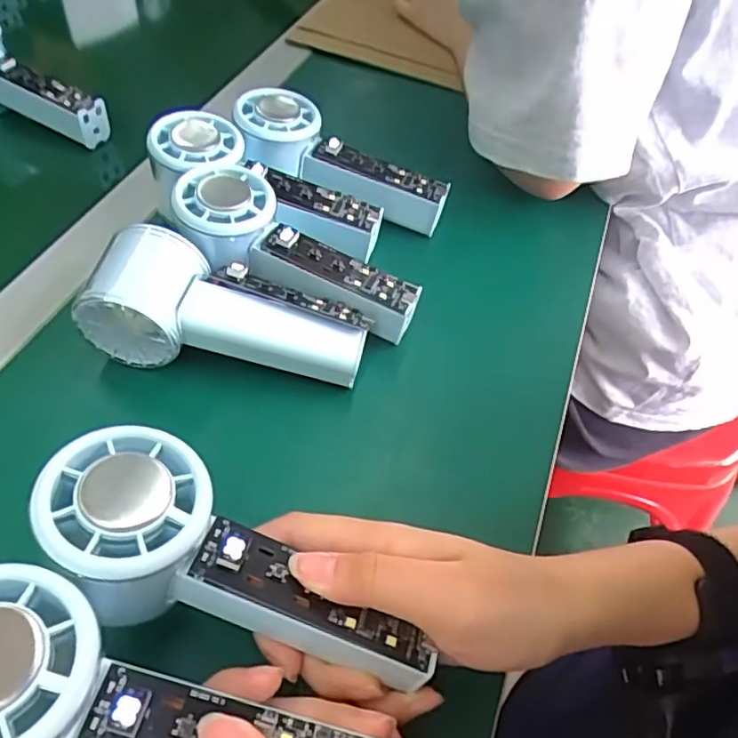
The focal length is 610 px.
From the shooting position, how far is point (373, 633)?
223mm

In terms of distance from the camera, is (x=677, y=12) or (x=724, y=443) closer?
(x=677, y=12)

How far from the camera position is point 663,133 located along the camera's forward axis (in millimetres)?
436

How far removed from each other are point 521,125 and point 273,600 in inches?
12.38

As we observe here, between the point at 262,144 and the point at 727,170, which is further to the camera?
the point at 727,170

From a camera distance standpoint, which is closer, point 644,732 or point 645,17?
point 644,732

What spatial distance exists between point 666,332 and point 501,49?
0.784 feet

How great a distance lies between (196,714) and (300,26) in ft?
1.921

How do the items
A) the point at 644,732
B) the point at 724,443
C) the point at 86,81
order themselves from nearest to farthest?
the point at 644,732 < the point at 724,443 < the point at 86,81

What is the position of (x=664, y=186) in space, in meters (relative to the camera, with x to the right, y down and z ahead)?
(0.208, -0.128, 0.431)

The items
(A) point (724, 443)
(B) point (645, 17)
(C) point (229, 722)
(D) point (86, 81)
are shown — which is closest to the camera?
(C) point (229, 722)

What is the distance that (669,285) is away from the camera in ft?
1.520

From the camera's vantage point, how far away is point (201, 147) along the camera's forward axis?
14.69 inches

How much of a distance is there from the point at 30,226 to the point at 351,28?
336 millimetres

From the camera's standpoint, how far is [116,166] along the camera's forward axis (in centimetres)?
49.6

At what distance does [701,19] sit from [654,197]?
112 millimetres

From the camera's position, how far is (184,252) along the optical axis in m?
0.338

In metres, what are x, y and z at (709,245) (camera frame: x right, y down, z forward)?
(0.261, -0.095, 0.471)

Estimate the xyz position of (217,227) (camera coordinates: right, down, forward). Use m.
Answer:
(-0.083, -0.078, 0.336)

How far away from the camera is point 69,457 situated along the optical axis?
8.61 inches

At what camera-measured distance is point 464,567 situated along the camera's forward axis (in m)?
0.220

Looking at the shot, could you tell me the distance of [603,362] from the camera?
0.507 metres

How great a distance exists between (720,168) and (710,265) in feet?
0.251
